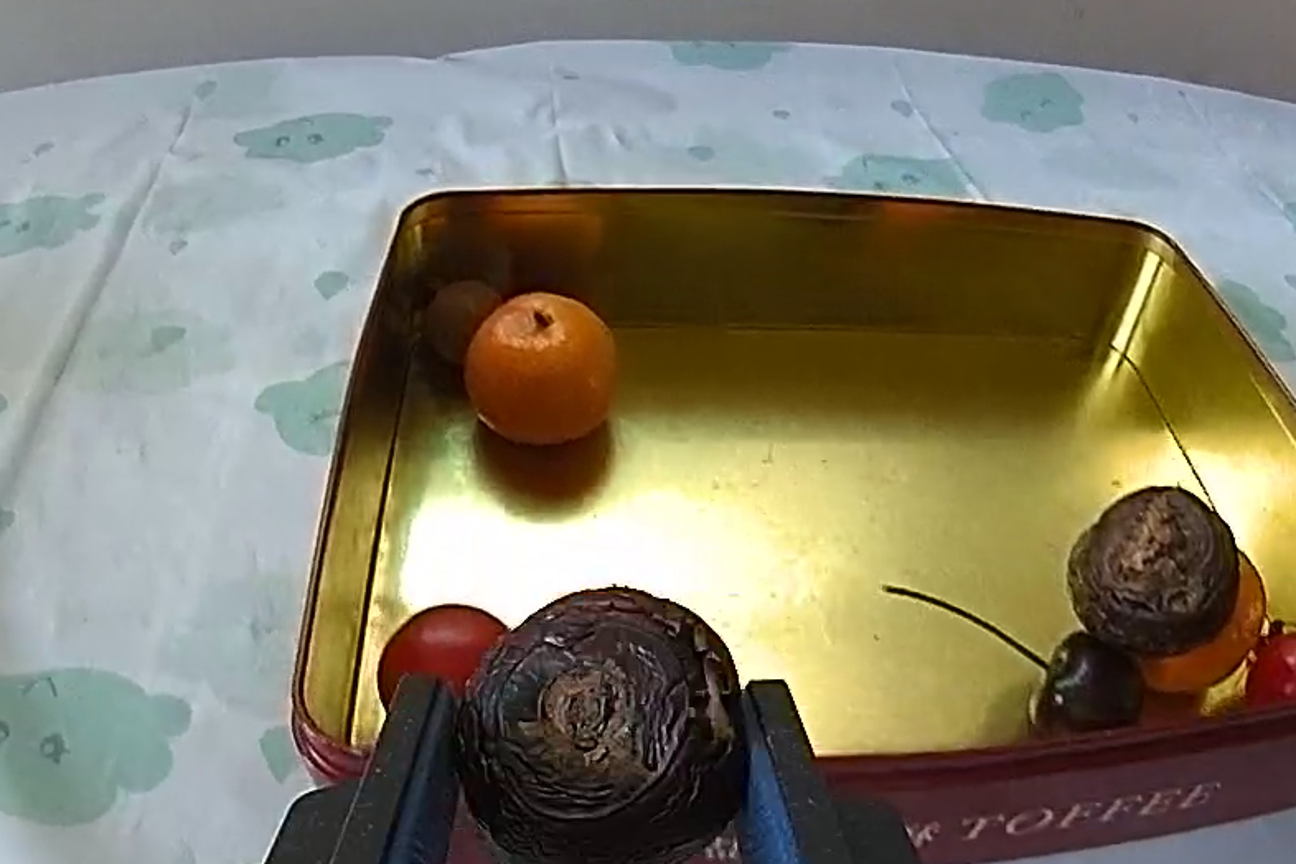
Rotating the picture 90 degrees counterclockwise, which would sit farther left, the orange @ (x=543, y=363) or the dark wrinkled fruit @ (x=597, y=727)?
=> The orange
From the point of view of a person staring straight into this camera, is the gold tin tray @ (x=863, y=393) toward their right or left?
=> Left
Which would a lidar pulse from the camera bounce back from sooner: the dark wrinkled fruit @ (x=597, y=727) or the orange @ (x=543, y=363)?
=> The dark wrinkled fruit
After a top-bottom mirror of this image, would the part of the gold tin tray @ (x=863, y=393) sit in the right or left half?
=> Right
